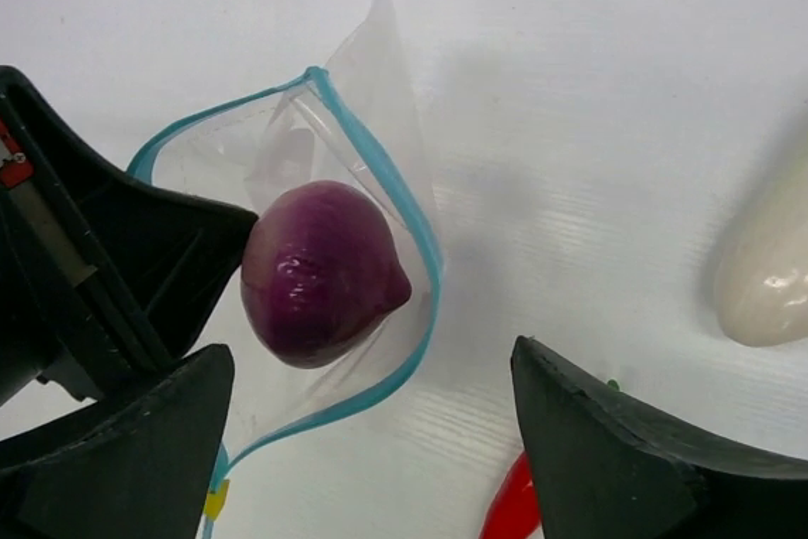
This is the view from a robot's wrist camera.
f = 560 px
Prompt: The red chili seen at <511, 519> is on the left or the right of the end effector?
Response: right

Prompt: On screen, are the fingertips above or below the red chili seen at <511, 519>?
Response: above

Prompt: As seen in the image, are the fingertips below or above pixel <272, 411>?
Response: above

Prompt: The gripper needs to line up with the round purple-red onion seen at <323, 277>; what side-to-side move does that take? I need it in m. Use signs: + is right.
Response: -0.016

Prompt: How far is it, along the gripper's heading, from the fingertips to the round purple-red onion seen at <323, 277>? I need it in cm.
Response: 3.5

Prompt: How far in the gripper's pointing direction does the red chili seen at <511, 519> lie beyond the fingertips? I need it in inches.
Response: 0.4

